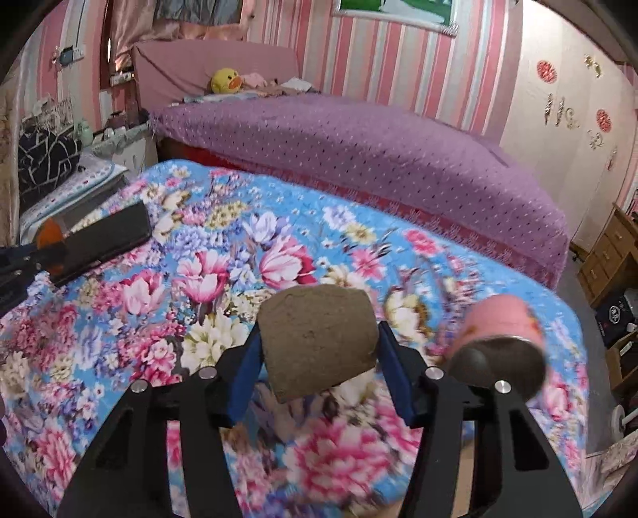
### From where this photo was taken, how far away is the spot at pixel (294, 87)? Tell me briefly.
It's about 2.065 m away.

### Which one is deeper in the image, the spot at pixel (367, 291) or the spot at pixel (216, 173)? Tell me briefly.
That would be the spot at pixel (216, 173).

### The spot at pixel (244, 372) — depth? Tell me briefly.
Roughly 0.079 m from the viewpoint.

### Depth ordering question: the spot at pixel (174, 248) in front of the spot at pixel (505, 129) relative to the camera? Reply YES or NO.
YES.

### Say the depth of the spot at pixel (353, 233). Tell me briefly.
0.245 m, roughly.

